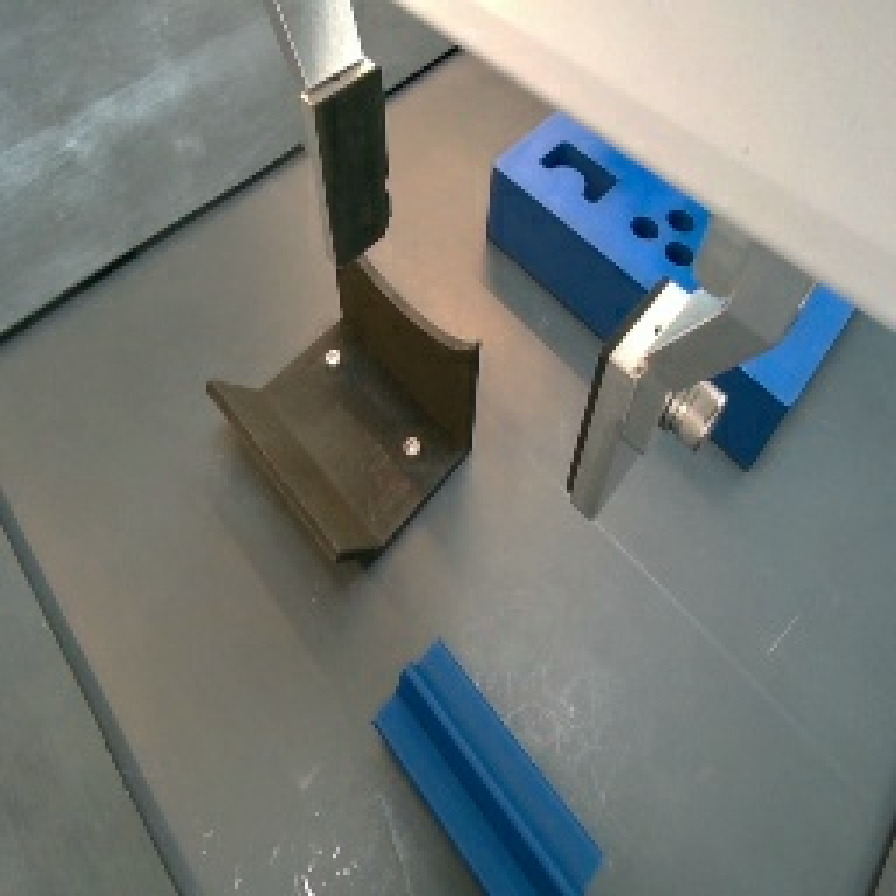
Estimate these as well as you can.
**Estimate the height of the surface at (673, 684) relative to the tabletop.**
0.000 m

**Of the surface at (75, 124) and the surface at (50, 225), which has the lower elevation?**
the surface at (50, 225)

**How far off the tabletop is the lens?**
0.286 m

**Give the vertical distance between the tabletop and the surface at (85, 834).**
0.025 m

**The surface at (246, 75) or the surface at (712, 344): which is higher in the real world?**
the surface at (712, 344)

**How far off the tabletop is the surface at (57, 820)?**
0.030 m

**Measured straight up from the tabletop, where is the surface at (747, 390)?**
0.042 m

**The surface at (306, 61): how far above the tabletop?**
0.213 m

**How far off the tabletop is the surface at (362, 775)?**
0.000 m

